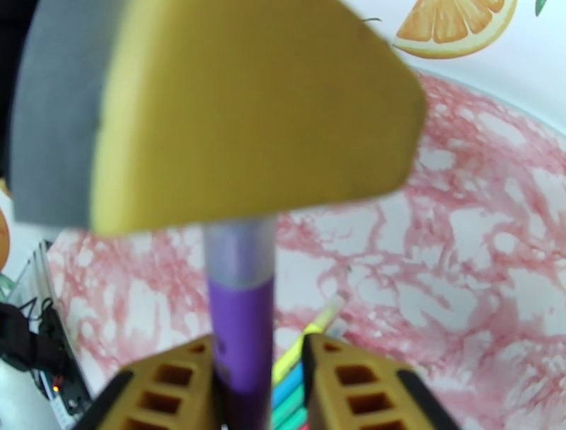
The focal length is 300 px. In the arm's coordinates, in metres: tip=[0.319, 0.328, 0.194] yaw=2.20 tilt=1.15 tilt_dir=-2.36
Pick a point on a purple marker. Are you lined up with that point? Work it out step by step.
Purple marker: at (250, 326)
Going straight down, the gripper lands at: (274, 350)
Error right in the image ~ 0.010 m, after correcting for the viewing angle (in raw pixels, the point is left of the landing spot)
Error up in the image ~ -0.002 m
Image right, in the arm's axes = (cos(yaw), sin(yaw)) = (cos(2.20), sin(2.20)) = (-0.589, 0.808)
Image up, in the arm's axes = (-sin(yaw), cos(yaw)) = (-0.808, -0.589)
Move = error right * image right + error up * image up = 0.010 * (-0.589, 0.808) + (-0.002) * (-0.808, -0.589) = (-0.004, 0.009) m
New position = tip + move = (0.319, 0.328) + (-0.004, 0.009) = (0.315, 0.337) m
Distance to move = sqrt((-0.004)**2 + 0.009**2) = 0.010 m
Lined up (within 0.02 m)? 0.010 < 0.02, so yes
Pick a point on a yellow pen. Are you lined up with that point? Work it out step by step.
Yellow pen: at (327, 315)
Going straight down, the gripper lands at: (274, 350)
Error right in the image ~ -0.005 m, after correcting for the viewing angle (in raw pixels, the point is right of the landing spot)
Error up in the image ~ 0.057 m
Image right, in the arm's axes = (cos(yaw), sin(yaw)) = (cos(2.20), sin(2.20)) = (-0.589, 0.808)
Image up, in the arm's axes = (-sin(yaw), cos(yaw)) = (-0.808, -0.589)
Move = error right * image right + error up * image up = -0.005 * (-0.589, 0.808) + 0.057 * (-0.808, -0.589) = (-0.043, -0.038) m
New position = tip + move = (0.319, 0.328) + (-0.043, -0.038) = (0.276, 0.290) m
Distance to move = sqrt((-0.043)**2 + (-0.038)**2) = 0.057 m
Lined up (within 0.02 m)? 0.057 >= 0.02, so no
